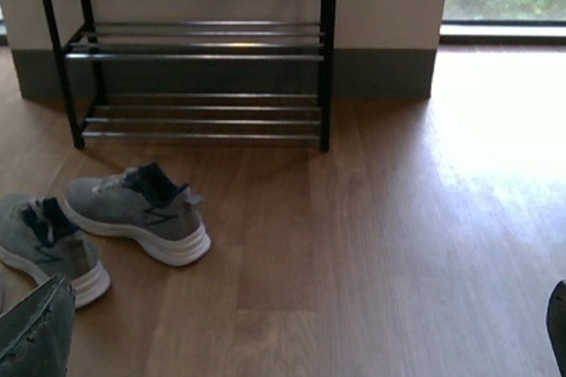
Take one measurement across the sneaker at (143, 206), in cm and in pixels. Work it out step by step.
Actual size ≈ 11.3 cm
Edge pixels: (131, 236), (159, 167)
Apparent size = √((159 - 131)² + (236 - 167)²) = 74 px
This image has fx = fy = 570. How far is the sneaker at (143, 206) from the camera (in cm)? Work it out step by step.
Distance = focal length × actual size / apparent size = 570 × 11.3 / 74 = 87.0 cm
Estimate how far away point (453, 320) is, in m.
0.76
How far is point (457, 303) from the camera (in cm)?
78.8
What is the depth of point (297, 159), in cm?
110.4
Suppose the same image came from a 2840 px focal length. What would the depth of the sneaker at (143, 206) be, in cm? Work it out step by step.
Distance = focal length × actual size / apparent size = 2840 × 11.3 / 74 = 433.7 cm
